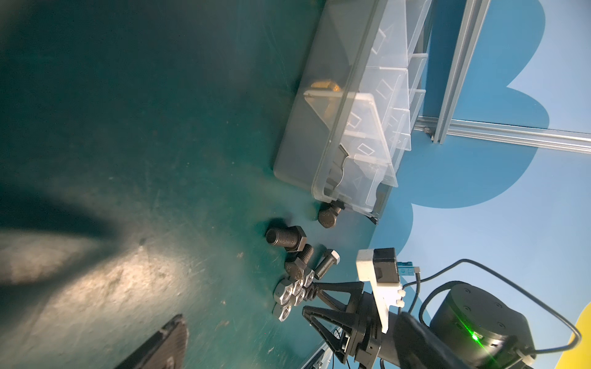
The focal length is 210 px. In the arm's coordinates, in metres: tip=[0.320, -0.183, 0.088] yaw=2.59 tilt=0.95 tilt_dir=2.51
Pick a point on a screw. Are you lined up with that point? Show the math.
Screw: pixel (331, 259)
Going straight down, the gripper lands at: (199, 242)
Gap right in the image ≈ 0.180 m
Gap up in the image ≈ -0.161 m
Image right, in the arm's axes = (cos(yaw), sin(yaw)) = (cos(2.59), sin(2.59)) = (-0.852, 0.524)
Image up, in the arm's axes = (-sin(yaw), cos(yaw)) = (-0.524, -0.852)
Move = gap right · image right + gap up · image up = 0.180 · (-0.852, 0.524) + (-0.161) · (-0.524, -0.852) = (-0.069, 0.231) m
New position = tip + move = (0.320, -0.183) + (-0.069, 0.231) = (0.251, 0.048) m
Distance to move = √((-0.069)² + 0.231²) = 0.241 m
Lined up (within 0.02 m)? 0.241 ≥ 0.02, so no
